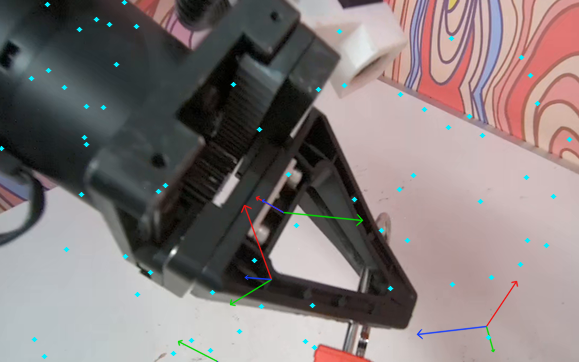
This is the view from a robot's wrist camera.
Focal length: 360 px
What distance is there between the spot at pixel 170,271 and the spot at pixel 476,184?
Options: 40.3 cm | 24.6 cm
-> 40.3 cm
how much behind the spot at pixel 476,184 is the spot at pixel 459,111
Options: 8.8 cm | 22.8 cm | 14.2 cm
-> 14.2 cm
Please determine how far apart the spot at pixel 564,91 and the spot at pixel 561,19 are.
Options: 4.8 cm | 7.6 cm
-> 7.6 cm
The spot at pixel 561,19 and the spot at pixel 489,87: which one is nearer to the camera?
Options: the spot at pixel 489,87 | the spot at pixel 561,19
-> the spot at pixel 561,19
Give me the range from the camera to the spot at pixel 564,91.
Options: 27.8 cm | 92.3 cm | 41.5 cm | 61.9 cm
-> 41.5 cm
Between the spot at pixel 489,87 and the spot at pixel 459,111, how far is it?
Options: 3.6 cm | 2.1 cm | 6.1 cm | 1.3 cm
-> 6.1 cm
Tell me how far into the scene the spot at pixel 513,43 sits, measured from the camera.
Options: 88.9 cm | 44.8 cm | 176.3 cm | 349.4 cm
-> 44.8 cm
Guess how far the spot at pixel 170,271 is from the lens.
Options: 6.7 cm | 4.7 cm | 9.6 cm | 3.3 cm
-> 9.6 cm
